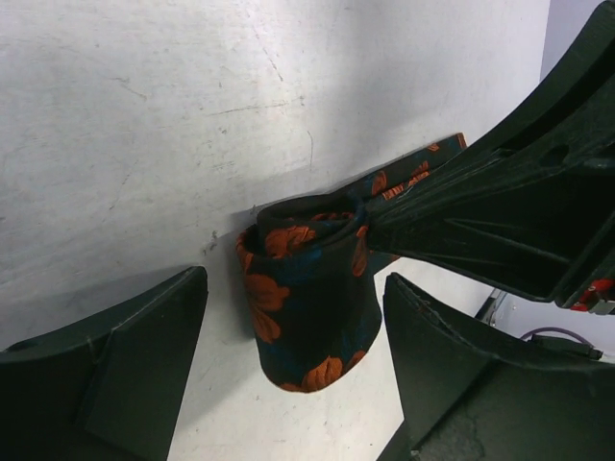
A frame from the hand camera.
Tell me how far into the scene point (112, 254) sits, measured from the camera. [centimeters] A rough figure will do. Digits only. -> 12
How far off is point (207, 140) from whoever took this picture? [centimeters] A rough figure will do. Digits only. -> 14
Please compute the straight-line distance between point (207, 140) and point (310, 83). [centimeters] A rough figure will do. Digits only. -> 7
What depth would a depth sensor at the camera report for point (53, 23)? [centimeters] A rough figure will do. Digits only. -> 10
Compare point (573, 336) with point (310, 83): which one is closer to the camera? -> point (310, 83)
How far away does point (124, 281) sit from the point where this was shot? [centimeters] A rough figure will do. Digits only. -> 13
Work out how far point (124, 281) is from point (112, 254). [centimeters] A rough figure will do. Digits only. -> 1
